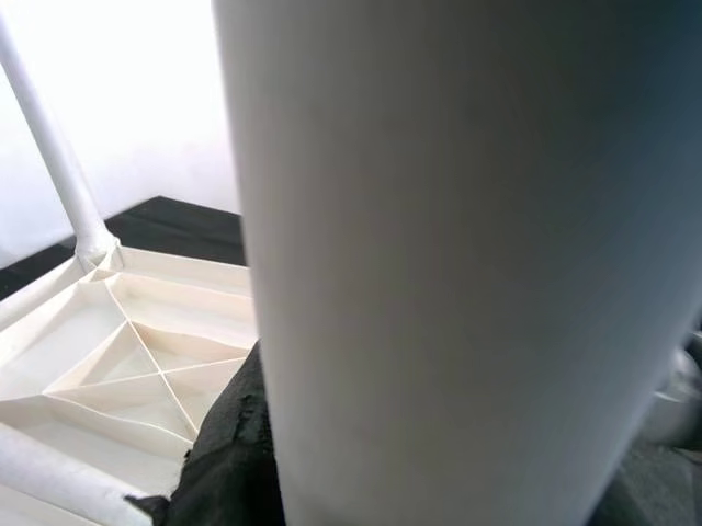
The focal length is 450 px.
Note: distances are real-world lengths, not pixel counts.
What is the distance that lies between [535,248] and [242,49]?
0.041 metres

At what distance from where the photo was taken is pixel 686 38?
0.137 feet

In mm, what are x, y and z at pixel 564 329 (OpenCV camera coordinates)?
(24, 8, 50)

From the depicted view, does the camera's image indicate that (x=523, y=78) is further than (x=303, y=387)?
No

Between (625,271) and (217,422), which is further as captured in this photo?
(217,422)

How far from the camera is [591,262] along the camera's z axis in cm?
4.6

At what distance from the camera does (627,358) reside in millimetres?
56

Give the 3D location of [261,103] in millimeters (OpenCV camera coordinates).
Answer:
(-11, -19, 53)

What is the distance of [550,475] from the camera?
60 millimetres

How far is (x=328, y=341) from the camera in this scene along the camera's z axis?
0.190ft

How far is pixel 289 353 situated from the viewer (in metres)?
0.064

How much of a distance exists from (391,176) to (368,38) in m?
0.013

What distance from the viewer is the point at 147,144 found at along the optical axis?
0.791 metres

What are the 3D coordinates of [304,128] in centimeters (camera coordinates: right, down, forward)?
(-0.6, -1.5, 5.0)

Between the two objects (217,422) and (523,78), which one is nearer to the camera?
(523,78)

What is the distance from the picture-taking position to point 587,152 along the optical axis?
41mm

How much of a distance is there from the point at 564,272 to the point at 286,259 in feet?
0.109

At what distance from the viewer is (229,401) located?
72 millimetres
